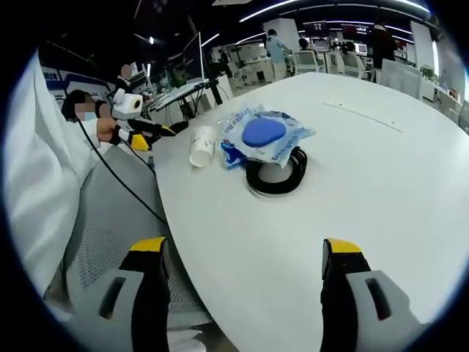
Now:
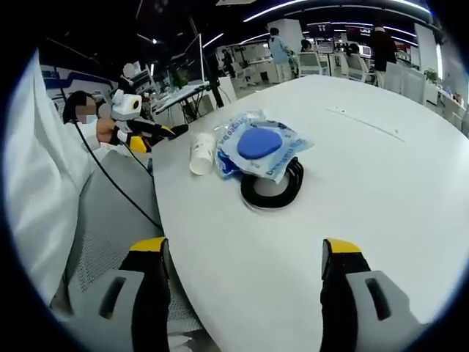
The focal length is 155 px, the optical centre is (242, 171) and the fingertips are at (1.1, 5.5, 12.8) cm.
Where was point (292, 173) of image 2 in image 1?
[295, 161]
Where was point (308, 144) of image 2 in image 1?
[311, 132]
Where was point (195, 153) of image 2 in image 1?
[194, 146]
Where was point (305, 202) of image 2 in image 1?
[308, 189]
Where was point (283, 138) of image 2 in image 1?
[287, 127]
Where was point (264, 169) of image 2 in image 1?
[269, 154]
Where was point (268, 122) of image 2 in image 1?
[272, 113]
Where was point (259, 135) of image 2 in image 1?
[263, 124]
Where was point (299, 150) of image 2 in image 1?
[302, 137]
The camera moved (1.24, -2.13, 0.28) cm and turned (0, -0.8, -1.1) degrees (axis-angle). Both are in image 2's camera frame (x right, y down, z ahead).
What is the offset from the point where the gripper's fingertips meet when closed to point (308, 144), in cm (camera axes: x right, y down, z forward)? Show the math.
Match in image 1: (311, 132)
Lens distortion: too large to triangulate
Estimated depth ≈ 23.7 cm
Right of the camera ≈ 11.0 cm
Down from the camera ≈ -4.5 cm
Offset = (right, down, depth) − fingertips = (11.0, -4.5, 23.7) − (1.1, 5.5, 12.8) = (9.9, -10.0, 10.9) cm
Between the fingers? no
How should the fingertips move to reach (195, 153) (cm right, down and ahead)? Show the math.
Match in image 1: (194, 146)
Lens distortion: small
With the camera's turn undone = (194, 146) rotated by (0, 0.8, 1.1) degrees = (197, 145)
Shift in y = 145 − 153 = -8 px, too small to triangulate
Estimated depth ≈ 32.2 cm
Right of the camera ≈ -10.1 cm
Down from the camera ≈ -3.8 cm
Offset = (right, down, depth) − fingertips = (-10.1, -3.8, 32.2) − (1.1, 5.5, 12.8) = (-11.2, -9.3, 19.4) cm
Between the fingers? no
